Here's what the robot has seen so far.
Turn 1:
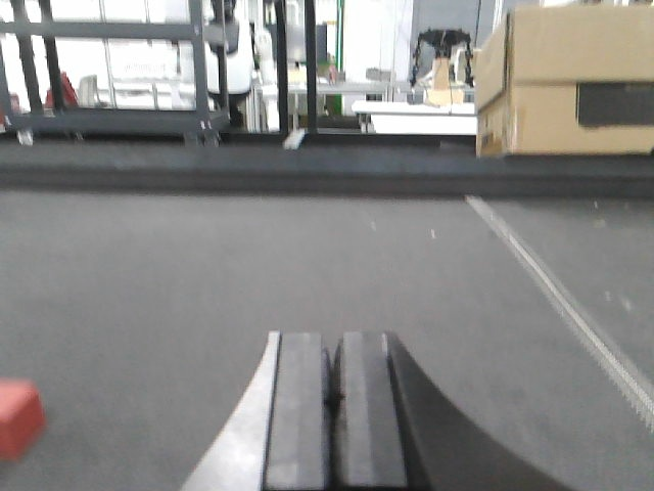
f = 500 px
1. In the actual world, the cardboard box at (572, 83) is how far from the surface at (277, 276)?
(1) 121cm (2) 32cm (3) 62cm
(3)
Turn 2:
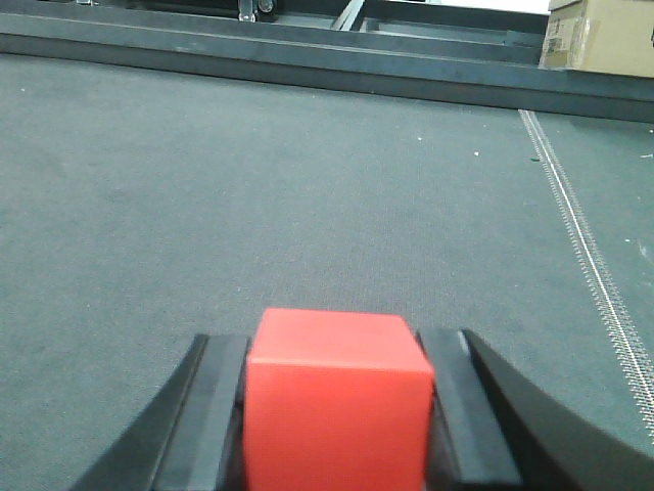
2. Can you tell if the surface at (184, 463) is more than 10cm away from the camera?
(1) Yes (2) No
(2)
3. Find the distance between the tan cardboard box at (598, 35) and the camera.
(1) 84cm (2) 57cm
(1)
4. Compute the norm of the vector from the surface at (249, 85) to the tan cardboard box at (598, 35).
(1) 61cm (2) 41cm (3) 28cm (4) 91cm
(1)
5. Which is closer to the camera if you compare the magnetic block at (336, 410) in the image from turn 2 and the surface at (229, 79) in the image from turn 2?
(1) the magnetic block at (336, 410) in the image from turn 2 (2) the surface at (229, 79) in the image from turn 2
(1)
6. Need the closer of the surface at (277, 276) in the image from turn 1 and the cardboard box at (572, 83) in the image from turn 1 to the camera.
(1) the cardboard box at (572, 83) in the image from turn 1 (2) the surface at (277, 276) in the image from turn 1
(2)
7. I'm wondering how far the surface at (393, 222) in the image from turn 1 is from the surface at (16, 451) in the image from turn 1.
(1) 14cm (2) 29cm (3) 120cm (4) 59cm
(4)
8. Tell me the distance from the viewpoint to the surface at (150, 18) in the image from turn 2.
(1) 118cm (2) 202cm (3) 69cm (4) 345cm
(1)
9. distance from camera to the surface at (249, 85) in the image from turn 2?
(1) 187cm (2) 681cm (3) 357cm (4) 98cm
(4)
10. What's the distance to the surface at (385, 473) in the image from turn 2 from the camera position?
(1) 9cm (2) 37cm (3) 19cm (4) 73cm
(1)
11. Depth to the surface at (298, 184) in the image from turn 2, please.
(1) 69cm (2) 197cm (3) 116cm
(1)
